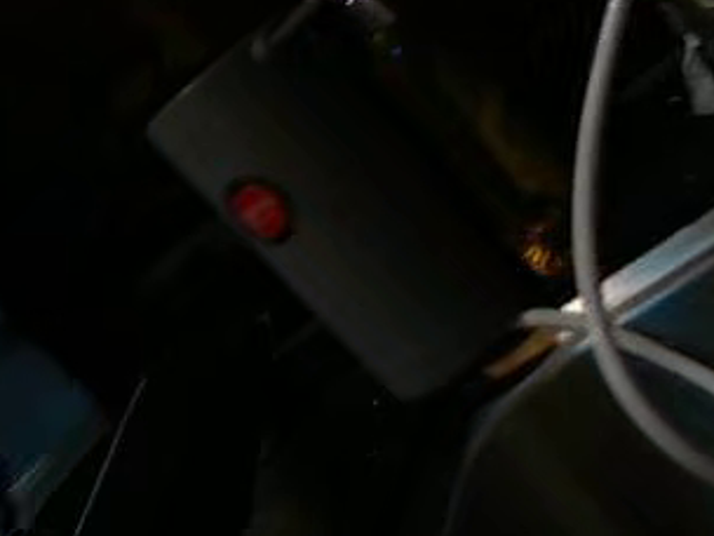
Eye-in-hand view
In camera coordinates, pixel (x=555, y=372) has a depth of 0.510 metres.
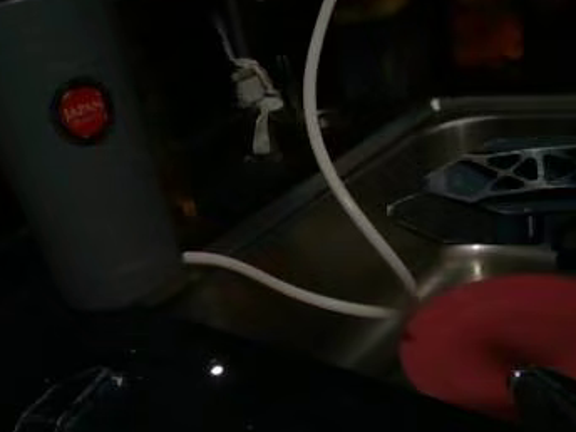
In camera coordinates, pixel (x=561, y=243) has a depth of 0.293 metres.
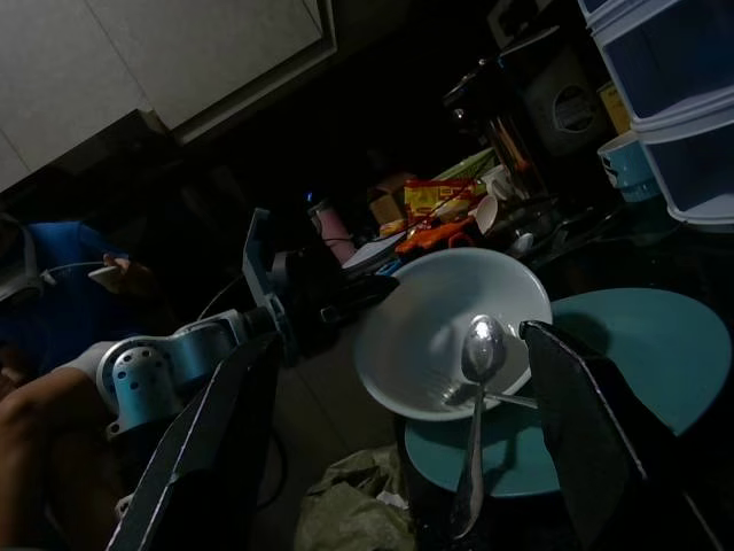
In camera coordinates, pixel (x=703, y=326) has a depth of 0.292 metres.
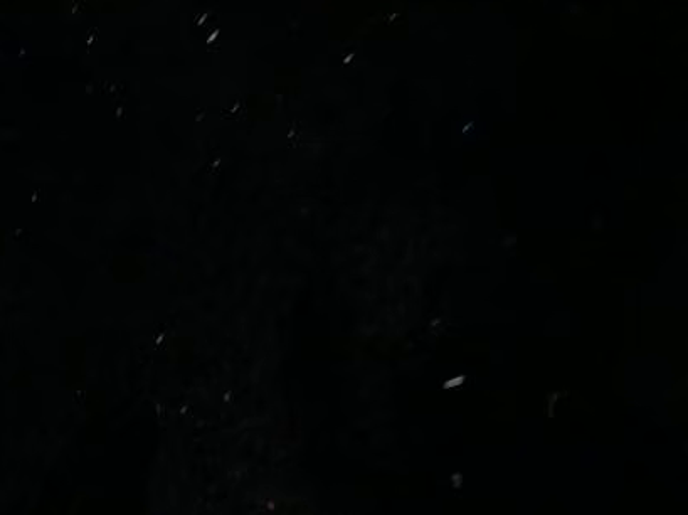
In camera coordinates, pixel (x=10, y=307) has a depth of 0.290 metres.
